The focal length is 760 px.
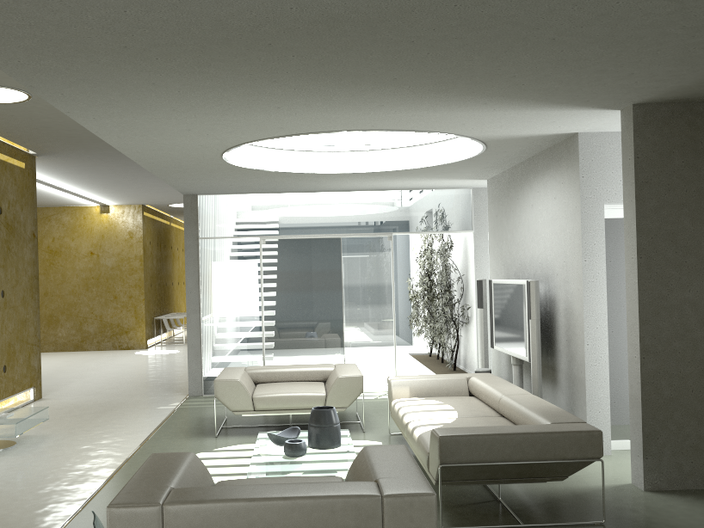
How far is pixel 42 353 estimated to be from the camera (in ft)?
55.4

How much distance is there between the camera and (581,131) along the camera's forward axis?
640cm

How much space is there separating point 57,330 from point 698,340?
14.8 m

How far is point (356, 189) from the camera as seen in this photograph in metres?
10.2

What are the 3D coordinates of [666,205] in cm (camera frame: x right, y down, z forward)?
(219, -41, 541)

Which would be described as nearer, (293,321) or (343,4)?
(343,4)

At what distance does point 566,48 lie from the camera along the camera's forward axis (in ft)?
13.1

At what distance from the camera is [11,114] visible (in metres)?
7.71

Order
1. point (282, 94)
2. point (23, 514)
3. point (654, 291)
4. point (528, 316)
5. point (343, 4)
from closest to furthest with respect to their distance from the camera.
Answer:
point (343, 4), point (282, 94), point (23, 514), point (654, 291), point (528, 316)

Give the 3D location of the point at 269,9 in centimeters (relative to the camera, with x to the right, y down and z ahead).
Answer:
(-35, -108, 324)

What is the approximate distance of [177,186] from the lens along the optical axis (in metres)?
9.21

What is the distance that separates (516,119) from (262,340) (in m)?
5.41

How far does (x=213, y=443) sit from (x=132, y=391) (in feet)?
12.8

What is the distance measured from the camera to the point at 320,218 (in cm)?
1029

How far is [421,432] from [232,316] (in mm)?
5157

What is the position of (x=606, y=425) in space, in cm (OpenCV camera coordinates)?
(212, 135, 643)

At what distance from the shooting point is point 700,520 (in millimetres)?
4729

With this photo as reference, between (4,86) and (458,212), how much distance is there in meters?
5.94

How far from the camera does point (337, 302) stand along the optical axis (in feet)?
33.6

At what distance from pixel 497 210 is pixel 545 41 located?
5362 millimetres

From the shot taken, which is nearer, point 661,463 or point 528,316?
point 661,463

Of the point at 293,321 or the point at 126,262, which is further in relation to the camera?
the point at 126,262

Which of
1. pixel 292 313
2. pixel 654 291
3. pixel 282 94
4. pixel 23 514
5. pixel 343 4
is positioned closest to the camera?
pixel 343 4
